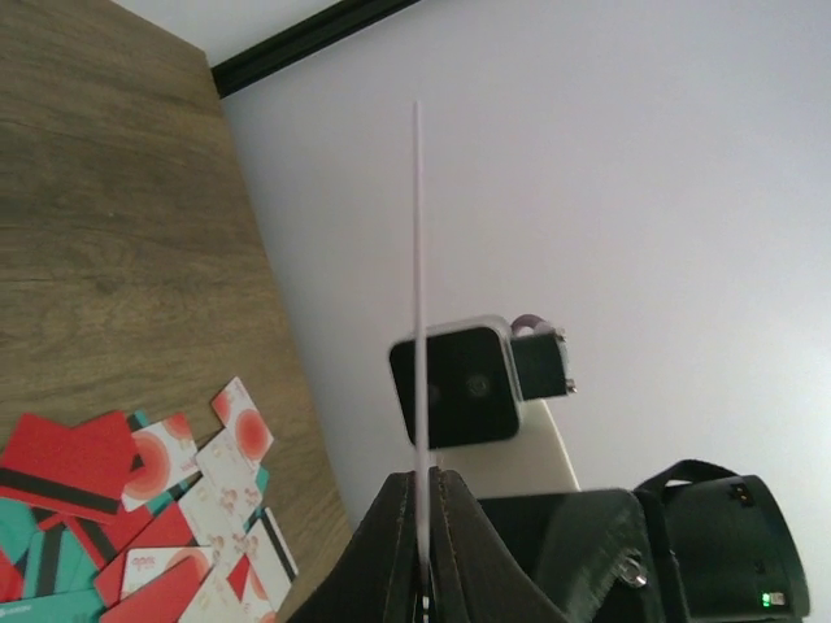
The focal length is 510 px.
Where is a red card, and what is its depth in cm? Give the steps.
Location: (59, 467)
Edge pixels: (10, 442), (129, 472)
Span in the image = √((129 - 10)² + (472 - 442)²) = 123 px
Actual span ≈ 8.4 cm
Distance = focal length · actual span / span in the image = 510 · 8.4 / 123 = 34.8 cm
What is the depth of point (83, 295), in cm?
39.8
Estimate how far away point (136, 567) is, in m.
0.369
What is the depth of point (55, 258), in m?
0.385
